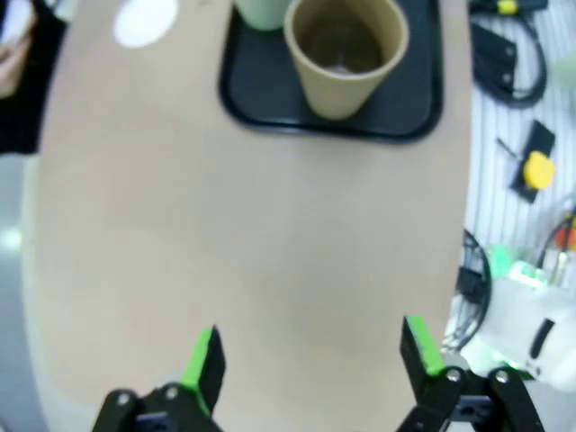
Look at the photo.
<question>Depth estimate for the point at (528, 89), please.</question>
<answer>45.9 centimeters</answer>
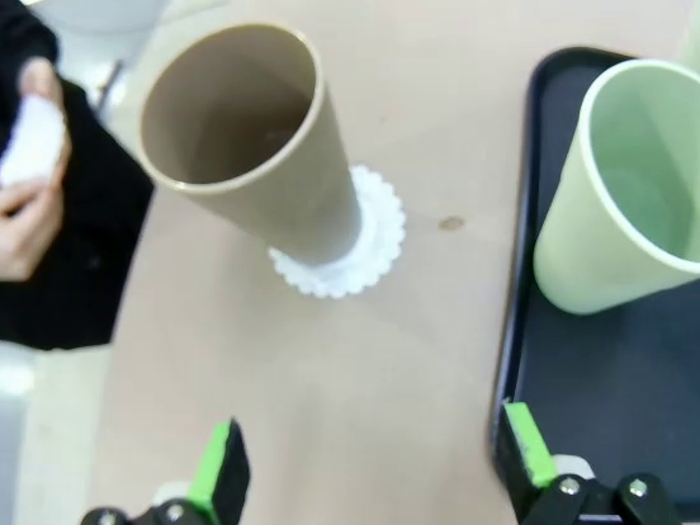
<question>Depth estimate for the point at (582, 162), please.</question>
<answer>15.9 centimeters</answer>
